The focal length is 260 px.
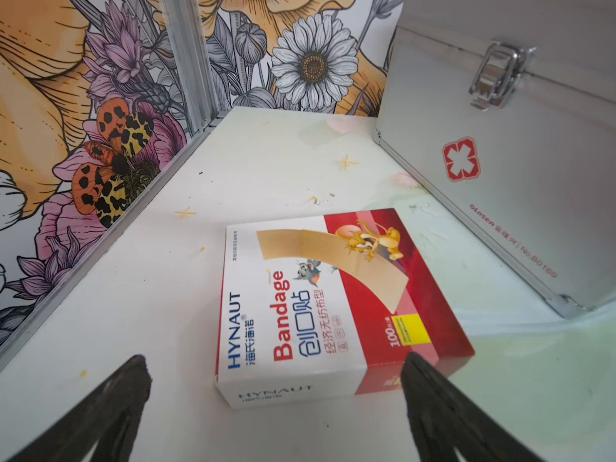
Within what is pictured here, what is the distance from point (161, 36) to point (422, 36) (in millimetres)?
327

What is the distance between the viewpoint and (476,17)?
202 mm

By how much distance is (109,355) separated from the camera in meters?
0.168

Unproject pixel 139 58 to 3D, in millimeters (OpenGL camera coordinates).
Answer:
(-214, 206, -300)

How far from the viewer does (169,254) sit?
227 mm

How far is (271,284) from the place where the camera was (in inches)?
6.31

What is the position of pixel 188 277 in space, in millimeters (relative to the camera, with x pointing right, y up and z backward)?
(-103, -37, -211)

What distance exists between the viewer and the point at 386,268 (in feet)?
0.562

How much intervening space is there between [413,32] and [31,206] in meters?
0.390

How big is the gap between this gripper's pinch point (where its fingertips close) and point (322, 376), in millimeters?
47

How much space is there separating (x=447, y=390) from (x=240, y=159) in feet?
1.018

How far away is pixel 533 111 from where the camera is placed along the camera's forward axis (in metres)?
0.186

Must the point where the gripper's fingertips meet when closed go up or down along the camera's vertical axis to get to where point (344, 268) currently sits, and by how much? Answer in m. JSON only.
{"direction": "up", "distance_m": 0.026}

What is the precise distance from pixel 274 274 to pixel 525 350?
0.171 m

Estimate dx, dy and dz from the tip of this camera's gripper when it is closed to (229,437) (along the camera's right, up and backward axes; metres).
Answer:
(-0.034, -0.062, -0.050)

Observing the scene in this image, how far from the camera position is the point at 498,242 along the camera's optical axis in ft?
0.763

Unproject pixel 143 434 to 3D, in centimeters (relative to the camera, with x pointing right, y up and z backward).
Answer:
(-9.6, -11.1, -14.3)

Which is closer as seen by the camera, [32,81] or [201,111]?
[32,81]

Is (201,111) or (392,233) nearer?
(392,233)

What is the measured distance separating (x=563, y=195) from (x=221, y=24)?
436 millimetres

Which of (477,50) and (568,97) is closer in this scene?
(568,97)

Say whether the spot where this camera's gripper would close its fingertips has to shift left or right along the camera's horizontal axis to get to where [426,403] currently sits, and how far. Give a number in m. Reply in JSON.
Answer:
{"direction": "right", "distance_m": 0.050}

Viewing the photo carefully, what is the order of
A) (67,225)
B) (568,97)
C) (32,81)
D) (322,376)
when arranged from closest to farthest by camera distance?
(322,376) < (568,97) < (32,81) < (67,225)

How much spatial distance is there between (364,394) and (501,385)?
8.4 cm

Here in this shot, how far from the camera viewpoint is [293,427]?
0.152 m

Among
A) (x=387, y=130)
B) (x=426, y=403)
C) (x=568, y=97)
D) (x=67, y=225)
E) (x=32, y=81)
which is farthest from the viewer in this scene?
(x=387, y=130)

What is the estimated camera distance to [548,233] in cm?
19.7
